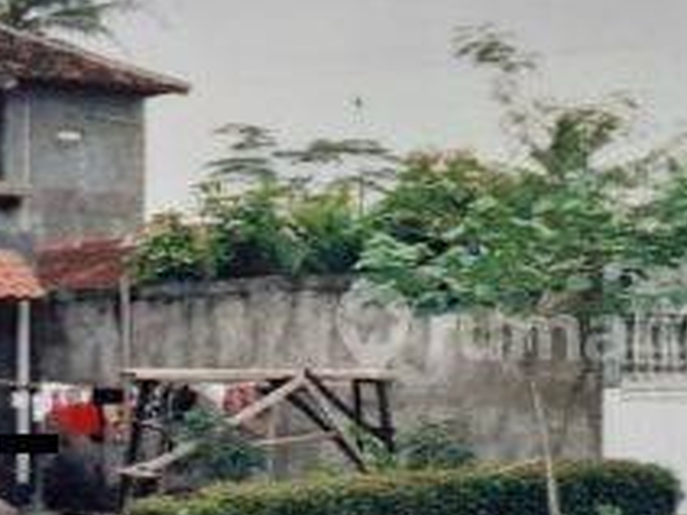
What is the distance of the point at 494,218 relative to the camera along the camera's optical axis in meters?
14.1

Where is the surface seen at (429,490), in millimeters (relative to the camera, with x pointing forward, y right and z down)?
(13132, 624, 1698)

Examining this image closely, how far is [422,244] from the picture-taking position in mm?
15961

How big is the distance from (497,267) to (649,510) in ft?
9.06

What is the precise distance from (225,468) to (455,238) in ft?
9.60

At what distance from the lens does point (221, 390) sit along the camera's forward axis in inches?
717

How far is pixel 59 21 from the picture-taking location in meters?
43.2

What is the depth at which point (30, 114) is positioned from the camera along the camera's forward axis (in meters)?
32.4

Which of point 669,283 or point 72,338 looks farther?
point 72,338

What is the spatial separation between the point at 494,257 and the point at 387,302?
1.79 meters

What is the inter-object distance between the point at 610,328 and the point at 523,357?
867 mm

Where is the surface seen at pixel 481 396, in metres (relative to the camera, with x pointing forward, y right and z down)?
(16.28, 1.24, 1.26)

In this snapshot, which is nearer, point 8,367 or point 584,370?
point 584,370

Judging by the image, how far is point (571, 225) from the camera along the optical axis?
14.0 m

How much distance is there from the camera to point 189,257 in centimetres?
2113

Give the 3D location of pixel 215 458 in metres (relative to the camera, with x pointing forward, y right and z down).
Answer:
(15.56, -1.07, 1.71)

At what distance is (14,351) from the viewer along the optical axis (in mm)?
23593

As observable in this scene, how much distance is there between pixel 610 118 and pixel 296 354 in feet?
21.1

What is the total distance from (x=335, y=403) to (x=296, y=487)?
2.62 meters

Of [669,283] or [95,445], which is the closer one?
[669,283]

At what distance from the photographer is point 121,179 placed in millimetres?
33752
